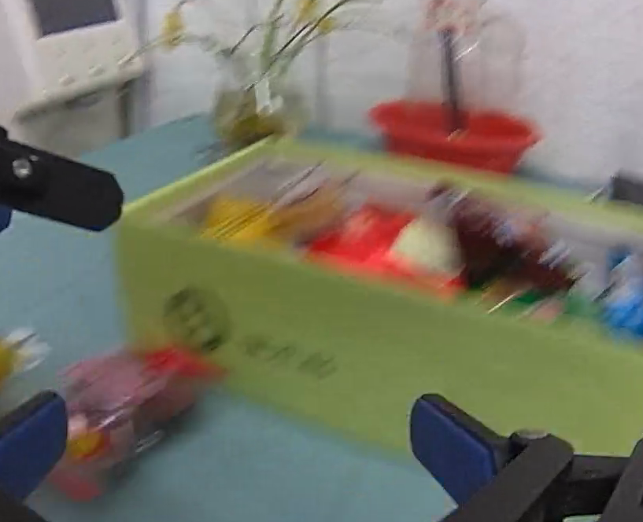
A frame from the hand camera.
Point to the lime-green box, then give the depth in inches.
(427, 355), 9 inches

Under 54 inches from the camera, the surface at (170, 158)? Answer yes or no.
yes

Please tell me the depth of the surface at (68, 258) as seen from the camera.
~16 inches

